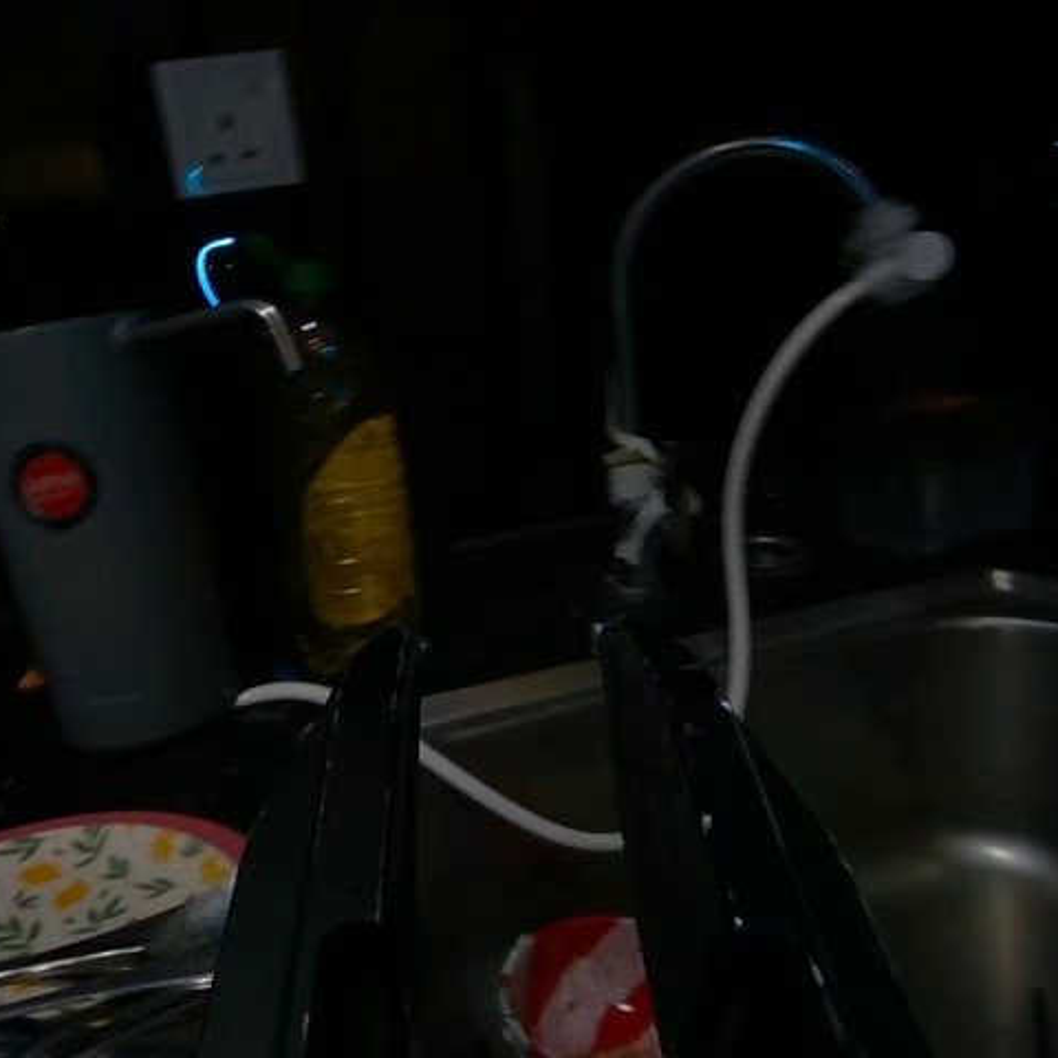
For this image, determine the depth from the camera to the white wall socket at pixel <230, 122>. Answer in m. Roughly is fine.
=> 0.55 metres.
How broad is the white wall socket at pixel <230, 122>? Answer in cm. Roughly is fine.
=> 8 centimetres.
